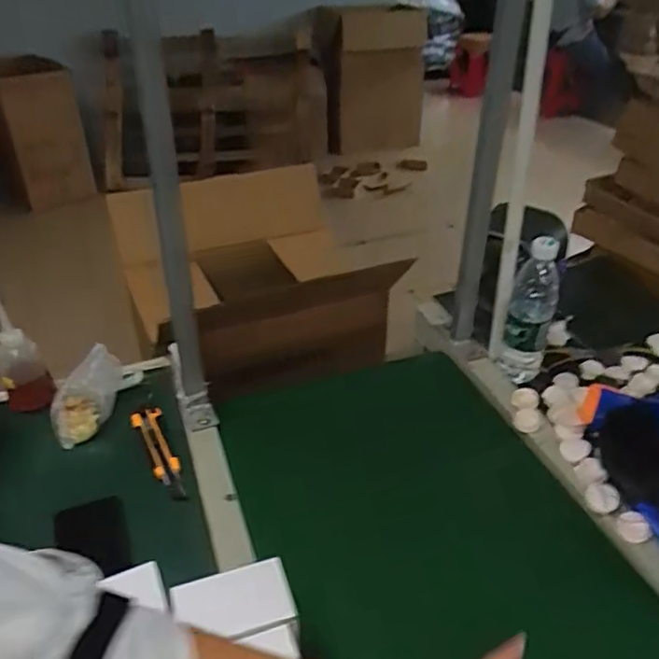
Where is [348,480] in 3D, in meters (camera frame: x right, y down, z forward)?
(0.031, 0.243, 0.999)

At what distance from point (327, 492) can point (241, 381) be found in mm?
402

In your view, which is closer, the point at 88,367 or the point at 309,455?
the point at 88,367

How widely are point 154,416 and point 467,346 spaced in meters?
0.518

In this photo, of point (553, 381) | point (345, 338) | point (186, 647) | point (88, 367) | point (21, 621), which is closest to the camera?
point (21, 621)

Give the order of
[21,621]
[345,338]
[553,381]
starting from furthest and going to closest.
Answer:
[345,338]
[553,381]
[21,621]

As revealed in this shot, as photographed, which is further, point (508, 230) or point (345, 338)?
point (345, 338)

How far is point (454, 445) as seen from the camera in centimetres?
99.2

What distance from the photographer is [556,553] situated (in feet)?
3.221

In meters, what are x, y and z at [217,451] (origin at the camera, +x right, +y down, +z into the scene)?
(-0.153, 0.165, 0.843)

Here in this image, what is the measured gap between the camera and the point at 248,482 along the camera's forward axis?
0.969m

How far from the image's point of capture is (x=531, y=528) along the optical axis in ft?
3.289

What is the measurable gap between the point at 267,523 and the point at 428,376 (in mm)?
343

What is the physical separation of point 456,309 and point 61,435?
2.083ft

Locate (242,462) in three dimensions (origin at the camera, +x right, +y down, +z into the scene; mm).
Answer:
(-135, 206, 961)

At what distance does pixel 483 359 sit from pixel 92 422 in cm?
60.9

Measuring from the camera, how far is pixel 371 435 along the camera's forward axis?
0.987 metres

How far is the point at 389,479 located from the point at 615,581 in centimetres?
36.9

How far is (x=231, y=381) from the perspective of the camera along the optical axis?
1312mm

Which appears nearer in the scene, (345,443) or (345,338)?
(345,443)

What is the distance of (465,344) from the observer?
104.9cm

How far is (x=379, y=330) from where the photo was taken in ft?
4.605

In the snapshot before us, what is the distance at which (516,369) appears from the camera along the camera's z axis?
984 mm
